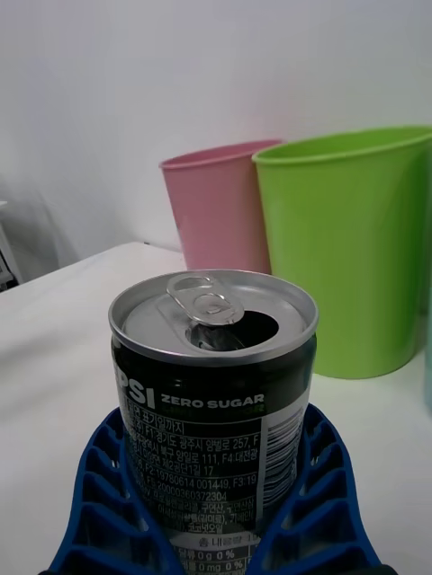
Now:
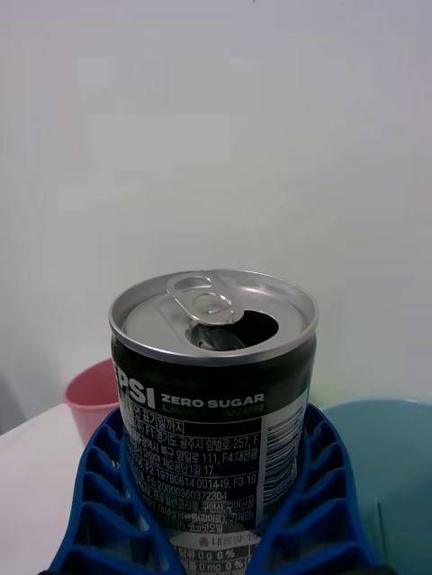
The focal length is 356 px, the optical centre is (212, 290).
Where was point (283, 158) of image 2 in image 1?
out of view
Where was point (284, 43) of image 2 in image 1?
out of view
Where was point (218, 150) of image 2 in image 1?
out of view
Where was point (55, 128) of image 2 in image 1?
out of view
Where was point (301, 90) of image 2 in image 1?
out of view
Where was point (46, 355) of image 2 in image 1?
[112, 191]
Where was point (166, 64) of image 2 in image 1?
out of view
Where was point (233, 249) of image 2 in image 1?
out of view
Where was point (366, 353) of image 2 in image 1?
out of view
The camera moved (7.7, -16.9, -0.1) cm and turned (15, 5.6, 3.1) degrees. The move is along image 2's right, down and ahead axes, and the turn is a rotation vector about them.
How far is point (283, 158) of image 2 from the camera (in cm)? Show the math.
In image 1: out of view, so can't triangulate
Depth ≈ 34.7 cm
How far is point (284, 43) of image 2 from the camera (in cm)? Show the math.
In image 1: out of view, so can't triangulate
Depth ≈ 31.9 cm
